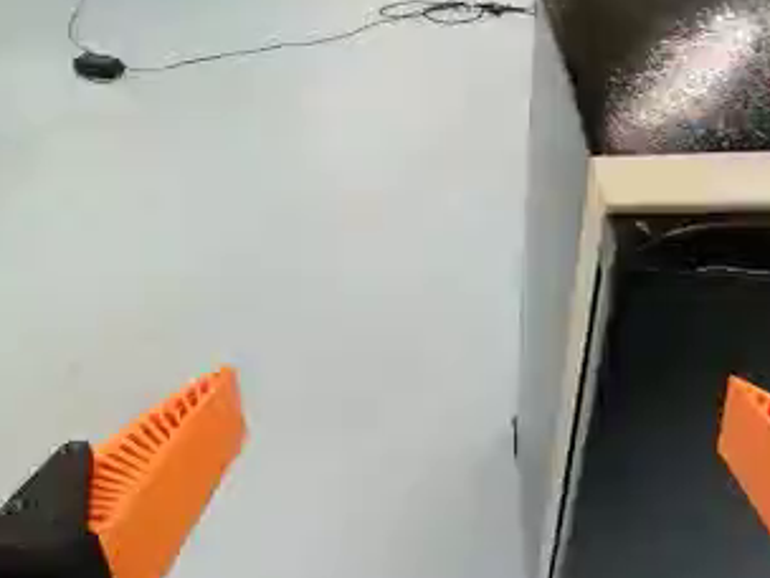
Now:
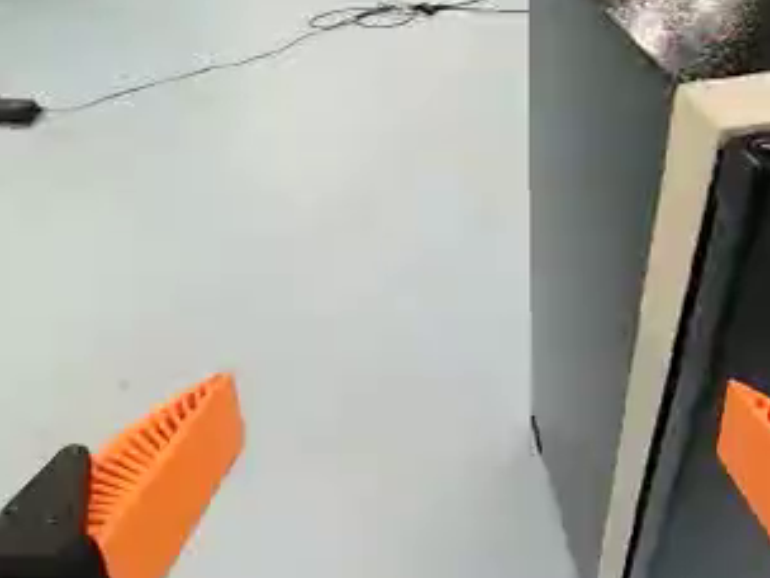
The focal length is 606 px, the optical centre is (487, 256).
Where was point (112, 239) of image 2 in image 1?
[166, 198]
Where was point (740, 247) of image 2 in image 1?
[613, 307]
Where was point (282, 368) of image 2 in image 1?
[295, 340]
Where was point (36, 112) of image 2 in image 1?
[120, 70]
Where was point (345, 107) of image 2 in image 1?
[398, 99]
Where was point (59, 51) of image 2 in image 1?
[148, 13]
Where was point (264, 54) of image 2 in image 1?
[332, 37]
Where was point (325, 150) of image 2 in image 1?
[372, 138]
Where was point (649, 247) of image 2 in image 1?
[574, 289]
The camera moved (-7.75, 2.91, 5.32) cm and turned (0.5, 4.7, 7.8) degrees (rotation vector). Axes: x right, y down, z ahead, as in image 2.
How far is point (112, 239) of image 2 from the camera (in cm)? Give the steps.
Match in image 1: (166, 198)
Lens distortion: small
Without the rotation = (166, 198) rotated by (-0.5, -4.7, -7.8) degrees = (95, 250)
Parallax in x = 95 - 112 = -17 px
Pixels from centre = 95 - 487 = -392 px
Depth = (focal length * move right - pixels from centre * move ahead) / parallax = (606 * (-7.75) - (-392) * 5.32) / (-17) = (-4696.5 - (-2085.44)) / (-17) = -2611.06 / (-17) = 153.6 cm
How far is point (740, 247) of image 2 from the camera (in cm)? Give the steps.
Match in image 1: (613, 307)
Lens distortion: small
Without the rotation = (613, 307) rotated by (-0.5, -4.7, -7.8) degrees = (568, 298)
Parallax in x = 568 - 740 = -172 px
Pixels from centre = 568 - 487 = 81 px
Depth = (focal length * move right - pixels from centre * move ahead) / parallax = (606 * (-7.75) - 81 * 5.32) / (-172) = (-4696.5 - 430.92) / (-172) = -5127.42 / (-172) = 29.8 cm
